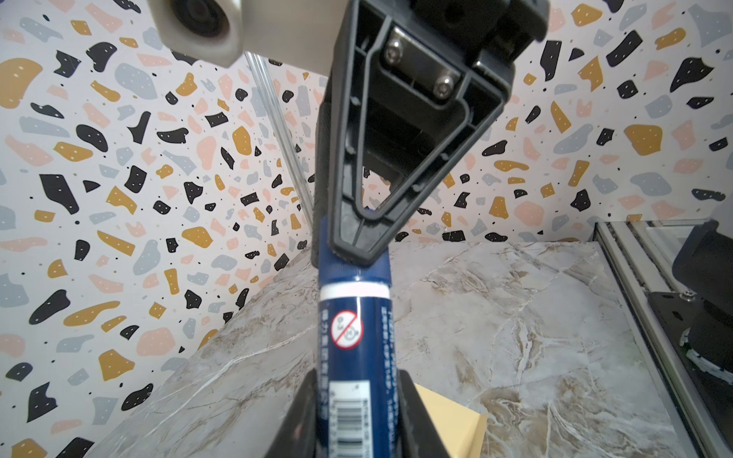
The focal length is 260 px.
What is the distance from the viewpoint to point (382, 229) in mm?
86

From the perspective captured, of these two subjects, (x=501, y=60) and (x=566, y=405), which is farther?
(x=566, y=405)

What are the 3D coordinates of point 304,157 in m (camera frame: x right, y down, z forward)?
(-0.188, -0.198, 0.783)

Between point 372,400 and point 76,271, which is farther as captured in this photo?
point 76,271

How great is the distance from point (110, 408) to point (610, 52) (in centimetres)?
100.9

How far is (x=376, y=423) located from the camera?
0.219 feet

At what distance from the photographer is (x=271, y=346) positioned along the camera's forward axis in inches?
18.76

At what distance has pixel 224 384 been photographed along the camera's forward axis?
426 millimetres

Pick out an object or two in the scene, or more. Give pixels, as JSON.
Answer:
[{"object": "white ring", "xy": [353, 291]}]

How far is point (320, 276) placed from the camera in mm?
85

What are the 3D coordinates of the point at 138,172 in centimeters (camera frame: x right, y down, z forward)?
(-42.2, -9.6, 47.3)

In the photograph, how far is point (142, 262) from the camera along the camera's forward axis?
1.547ft

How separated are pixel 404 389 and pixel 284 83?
78.4 cm

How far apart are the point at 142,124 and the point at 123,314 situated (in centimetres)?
32.7

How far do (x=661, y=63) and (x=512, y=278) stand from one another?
15.15 inches

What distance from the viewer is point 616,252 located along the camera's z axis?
467mm

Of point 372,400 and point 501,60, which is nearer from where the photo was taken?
point 372,400

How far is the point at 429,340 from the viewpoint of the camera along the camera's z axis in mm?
401
